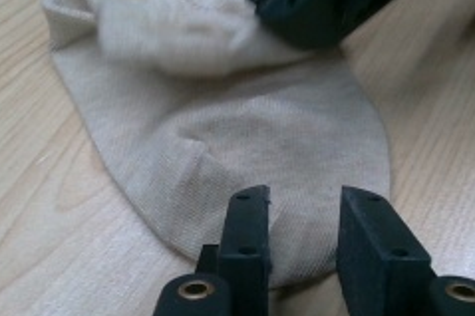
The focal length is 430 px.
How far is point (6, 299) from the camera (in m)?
0.11
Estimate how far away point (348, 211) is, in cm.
8.7
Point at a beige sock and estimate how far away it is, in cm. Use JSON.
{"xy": [219, 114], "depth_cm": 10.7}
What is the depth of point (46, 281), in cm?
10.8
